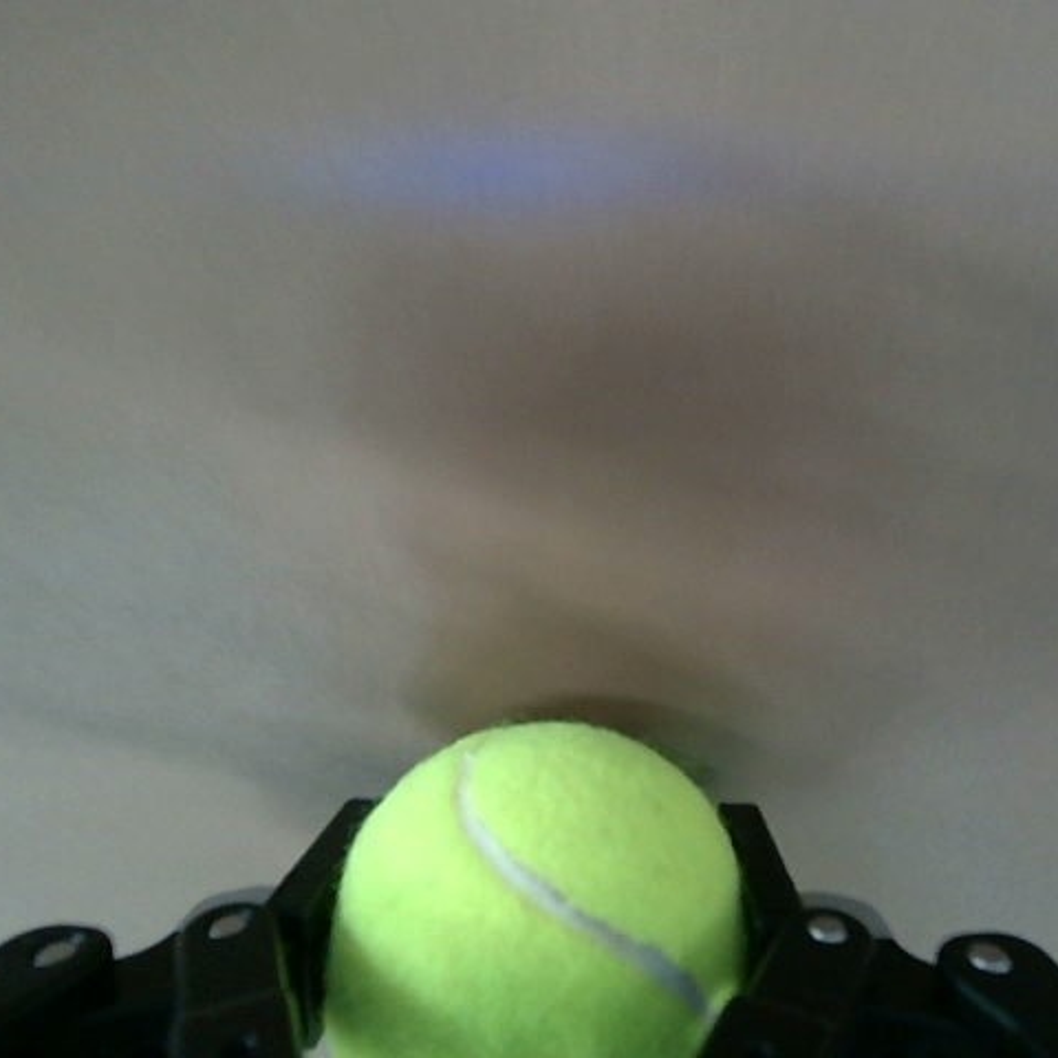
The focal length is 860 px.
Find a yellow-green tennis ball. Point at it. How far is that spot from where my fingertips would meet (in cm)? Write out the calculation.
Where the fingertips would meet: at (557, 843), depth ≈ 16.4 cm
Yellow-green tennis ball: at (536, 904), depth ≈ 11.2 cm
Forward = object depth − fingertip depth = 11.2 − 16.4 = -5.2 cm
Right of the fingertips ≈ 0.1 cm
Down from the fingertips ≈ -1.1 cm
Distance = √(forward² + right² + down²) = √((-5.2)² + 0.1² + (-1.1)²) = 5.3 cm
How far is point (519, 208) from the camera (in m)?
0.100
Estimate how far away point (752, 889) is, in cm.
12.6
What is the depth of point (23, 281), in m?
0.109
